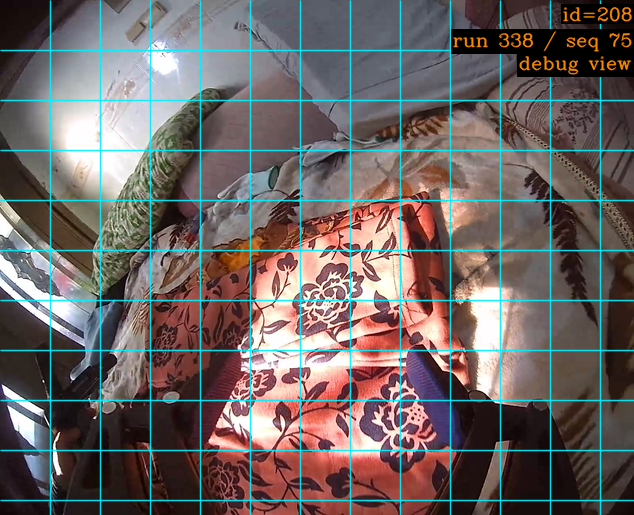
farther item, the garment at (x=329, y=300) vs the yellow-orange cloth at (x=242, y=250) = The yellow-orange cloth
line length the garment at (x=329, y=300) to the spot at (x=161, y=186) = 21.4 inches
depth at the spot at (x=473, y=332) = 6.2 inches
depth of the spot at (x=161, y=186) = 18.9 inches
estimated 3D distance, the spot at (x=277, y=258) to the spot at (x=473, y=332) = 8.7 inches
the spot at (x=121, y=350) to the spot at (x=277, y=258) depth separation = 6.6 inches
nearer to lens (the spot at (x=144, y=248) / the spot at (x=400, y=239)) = The spot at (x=400, y=239)
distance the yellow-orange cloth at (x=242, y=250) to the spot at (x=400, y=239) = 9.6 inches
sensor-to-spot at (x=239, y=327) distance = 10.4 inches
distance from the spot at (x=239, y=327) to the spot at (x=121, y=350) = 19.2 inches
